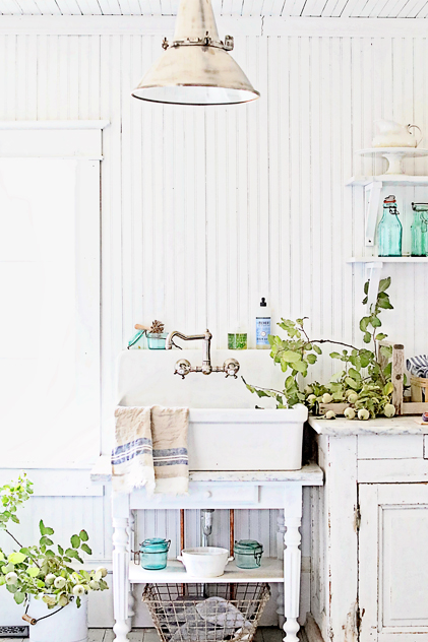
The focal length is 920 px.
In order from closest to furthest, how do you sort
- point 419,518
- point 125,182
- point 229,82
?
1. point 229,82
2. point 419,518
3. point 125,182

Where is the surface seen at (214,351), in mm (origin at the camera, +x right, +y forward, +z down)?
(0, 3936, 133)

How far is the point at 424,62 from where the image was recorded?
400 centimetres

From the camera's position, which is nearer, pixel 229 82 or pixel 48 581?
pixel 229 82

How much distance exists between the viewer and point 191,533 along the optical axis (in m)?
3.98

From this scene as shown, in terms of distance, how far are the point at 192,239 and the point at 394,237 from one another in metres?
0.87

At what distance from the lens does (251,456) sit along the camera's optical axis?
3505 mm

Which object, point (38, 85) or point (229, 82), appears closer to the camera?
point (229, 82)

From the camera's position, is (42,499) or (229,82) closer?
(229,82)

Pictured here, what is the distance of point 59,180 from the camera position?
4.01m

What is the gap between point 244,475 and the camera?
3481 mm

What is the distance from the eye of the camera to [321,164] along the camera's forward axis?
4.00 metres

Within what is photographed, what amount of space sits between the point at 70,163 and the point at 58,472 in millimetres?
1339

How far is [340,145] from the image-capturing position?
13.1ft

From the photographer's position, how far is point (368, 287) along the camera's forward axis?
155 inches

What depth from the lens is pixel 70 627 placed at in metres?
3.61

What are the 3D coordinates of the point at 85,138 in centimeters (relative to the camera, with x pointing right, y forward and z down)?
(-55, 397, -78)

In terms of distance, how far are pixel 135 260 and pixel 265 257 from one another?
57 cm

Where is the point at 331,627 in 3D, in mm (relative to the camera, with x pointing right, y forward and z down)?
(442, 3395, 1149)

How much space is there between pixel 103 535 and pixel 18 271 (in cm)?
121

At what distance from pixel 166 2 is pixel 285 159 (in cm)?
81

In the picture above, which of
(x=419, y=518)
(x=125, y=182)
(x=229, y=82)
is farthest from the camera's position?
(x=125, y=182)

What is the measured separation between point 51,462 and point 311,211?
5.16ft
